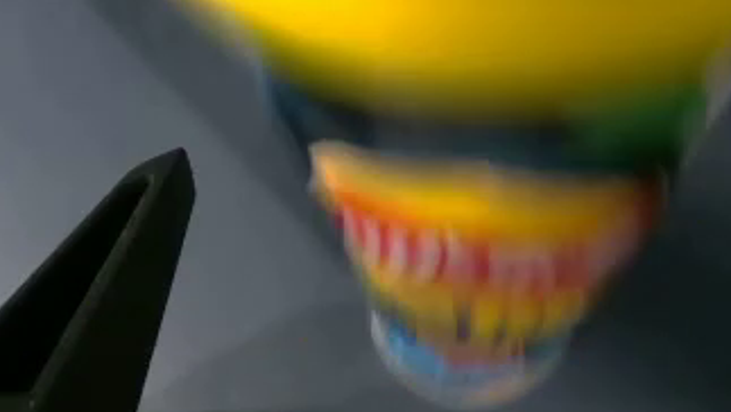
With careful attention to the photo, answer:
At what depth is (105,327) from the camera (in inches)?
3.56

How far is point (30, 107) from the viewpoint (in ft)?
0.987

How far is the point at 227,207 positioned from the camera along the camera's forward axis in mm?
273

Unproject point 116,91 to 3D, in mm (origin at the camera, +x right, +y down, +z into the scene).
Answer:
(-99, -45, 299)

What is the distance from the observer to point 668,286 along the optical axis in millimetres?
240

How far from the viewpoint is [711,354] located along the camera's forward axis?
0.230m

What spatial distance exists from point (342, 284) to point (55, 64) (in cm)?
15.4

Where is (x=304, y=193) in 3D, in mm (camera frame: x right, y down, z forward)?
(-22, -4, 272)

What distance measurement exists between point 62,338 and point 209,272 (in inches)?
7.02

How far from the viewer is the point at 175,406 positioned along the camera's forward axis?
0.246 m

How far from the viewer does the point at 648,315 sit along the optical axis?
23.7 centimetres

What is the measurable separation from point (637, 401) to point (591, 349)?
0.068 feet

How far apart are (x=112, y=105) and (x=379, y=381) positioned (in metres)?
0.152

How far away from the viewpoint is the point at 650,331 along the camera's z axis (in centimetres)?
23.5

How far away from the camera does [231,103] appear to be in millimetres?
291

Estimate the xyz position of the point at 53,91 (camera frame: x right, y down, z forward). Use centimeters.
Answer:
(-12.4, -4.5, 30.3)
